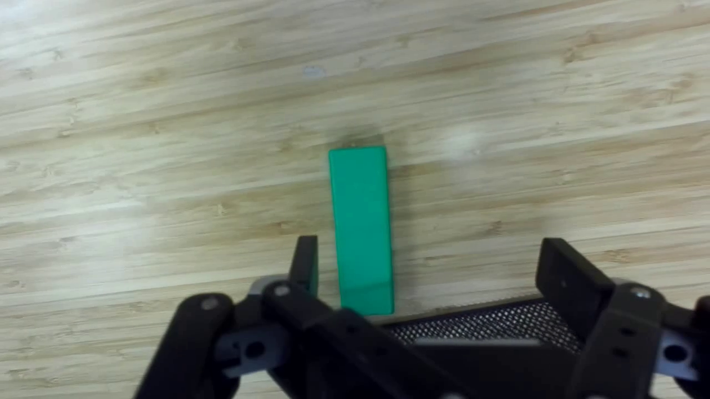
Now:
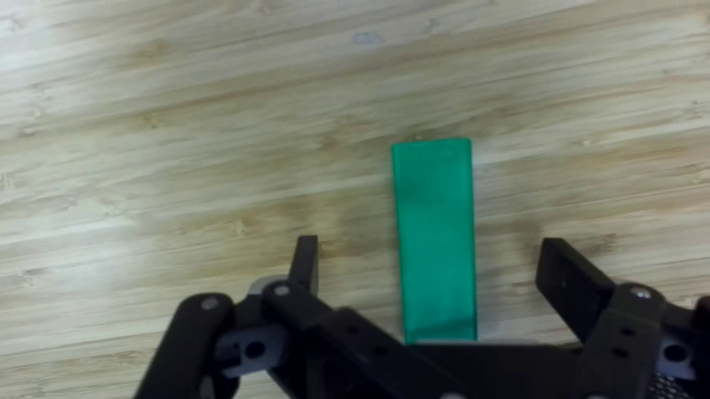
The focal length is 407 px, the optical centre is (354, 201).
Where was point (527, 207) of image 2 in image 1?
[434, 199]
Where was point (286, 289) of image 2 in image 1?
on the gripper
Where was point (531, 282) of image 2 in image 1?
[440, 257]
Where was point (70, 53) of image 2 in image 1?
[96, 77]
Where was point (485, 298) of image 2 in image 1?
[404, 268]
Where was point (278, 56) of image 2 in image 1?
[248, 82]
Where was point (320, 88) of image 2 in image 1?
[279, 106]
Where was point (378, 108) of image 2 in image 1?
[322, 122]
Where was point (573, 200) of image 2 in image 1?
[469, 194]
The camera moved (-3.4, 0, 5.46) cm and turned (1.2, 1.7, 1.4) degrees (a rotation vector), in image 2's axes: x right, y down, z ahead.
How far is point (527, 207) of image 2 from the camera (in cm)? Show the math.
Same point in image 1: (434, 199)
Lens distortion: small
With the camera's turn undone = (434, 199) rotated by (-1.2, -1.7, -1.4) degrees = (422, 206)
Shift in x = 422 - 527 = -105 px
Pixels from centre = 422 - 354 = 68 px
Depth = (focal length * move right - pixels from centre * move ahead) / shift = (407 * (-3.4) - 68 * 5.46) / (-105) = (-1383.8 - 371.28) / (-105) = -1755.08 / (-105) = 16.7 cm
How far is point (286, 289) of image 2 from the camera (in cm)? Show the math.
Same point in image 1: it moves with the camera, so can't triangulate
Depth by eye ≈ 11.5 cm
